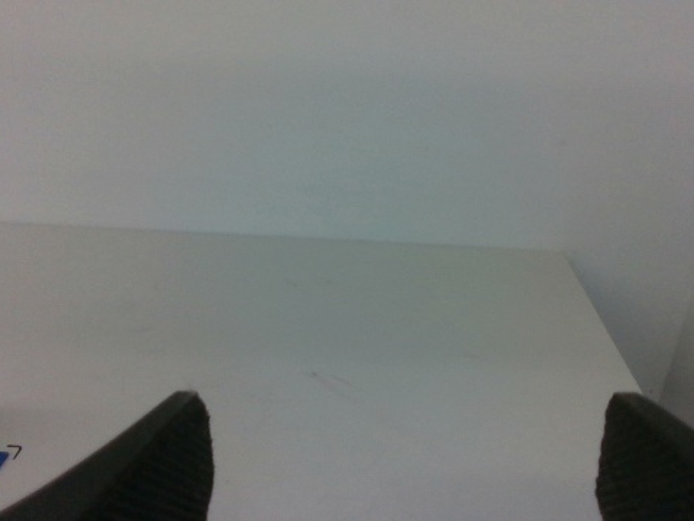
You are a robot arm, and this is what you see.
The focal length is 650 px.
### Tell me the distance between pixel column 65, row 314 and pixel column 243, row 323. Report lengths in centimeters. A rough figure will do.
14 centimeters

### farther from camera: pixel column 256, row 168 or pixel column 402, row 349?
pixel column 256, row 168

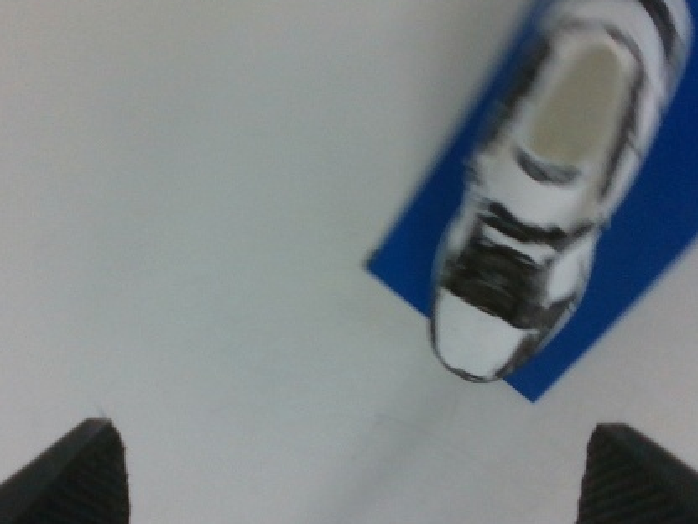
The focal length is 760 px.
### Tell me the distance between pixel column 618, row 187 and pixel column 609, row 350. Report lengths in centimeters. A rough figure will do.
10 centimeters

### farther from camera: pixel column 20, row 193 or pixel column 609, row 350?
pixel column 20, row 193

